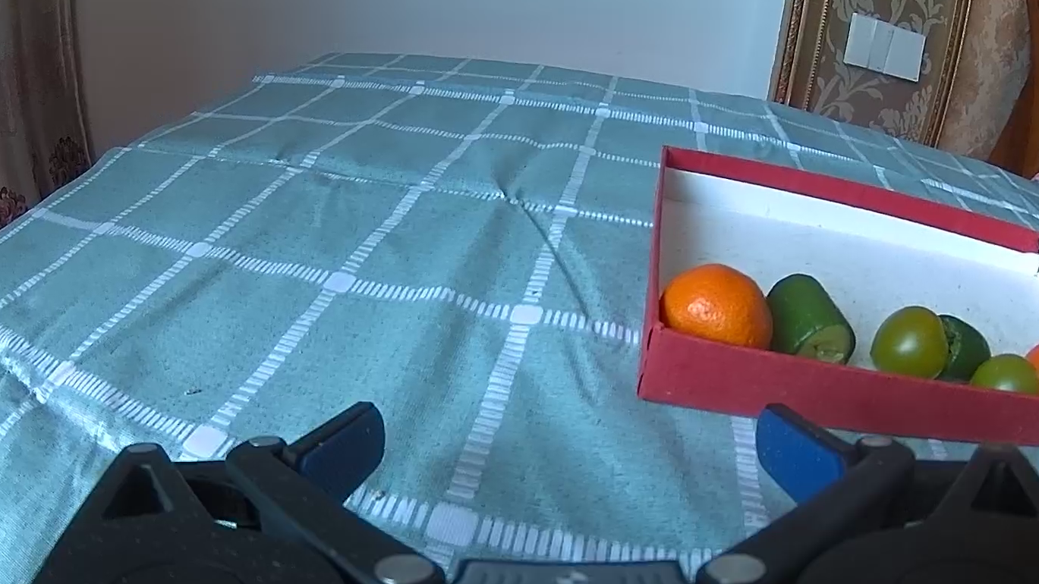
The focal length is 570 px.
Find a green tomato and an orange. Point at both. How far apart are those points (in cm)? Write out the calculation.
Green tomato: at (911, 342), depth ≈ 20.2 cm
Orange: at (712, 301), depth ≈ 18.8 cm
Offset across the image ≈ 9.4 cm
Depth offset = 20.2 − 18.8 = 1.4 cm
Total distance = √(offset across the image² + depth offset²) = √(9.4² + 1.4²) = 9.5 cm
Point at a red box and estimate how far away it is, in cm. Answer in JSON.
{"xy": [965, 257], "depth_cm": 32.7}
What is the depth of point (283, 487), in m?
0.076
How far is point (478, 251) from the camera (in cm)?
27.4
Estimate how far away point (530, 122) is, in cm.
45.9
